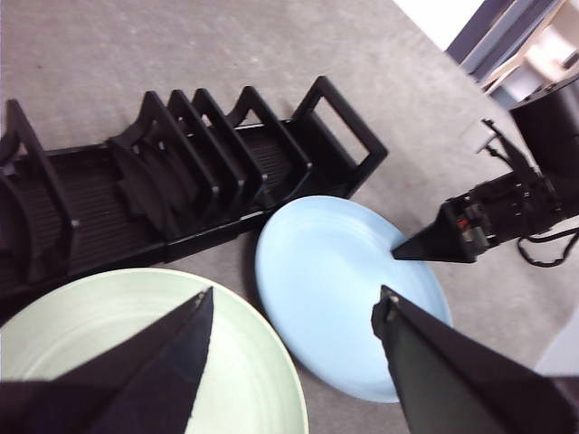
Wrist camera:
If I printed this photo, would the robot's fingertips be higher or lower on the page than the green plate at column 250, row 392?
higher

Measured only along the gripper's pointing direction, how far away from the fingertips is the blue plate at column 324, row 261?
0.246 meters

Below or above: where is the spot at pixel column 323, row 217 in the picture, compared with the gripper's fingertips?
above

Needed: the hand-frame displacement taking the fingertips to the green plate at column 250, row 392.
0.033 meters to the left, 0.149 meters down, 0.117 meters forward

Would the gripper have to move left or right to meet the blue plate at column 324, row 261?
right

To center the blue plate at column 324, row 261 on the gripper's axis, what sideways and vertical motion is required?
0.027 meters to the right, 0.109 meters down

